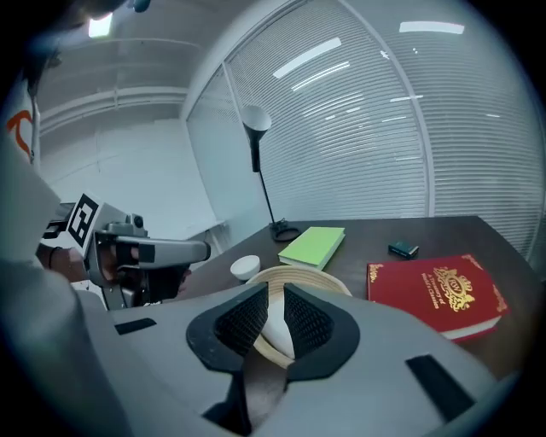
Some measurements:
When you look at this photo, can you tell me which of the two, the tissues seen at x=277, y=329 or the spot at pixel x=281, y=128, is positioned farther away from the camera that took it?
The spot at pixel x=281, y=128
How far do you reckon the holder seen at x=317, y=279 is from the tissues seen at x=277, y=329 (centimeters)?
12.5 cm
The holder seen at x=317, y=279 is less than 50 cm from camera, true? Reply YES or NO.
YES
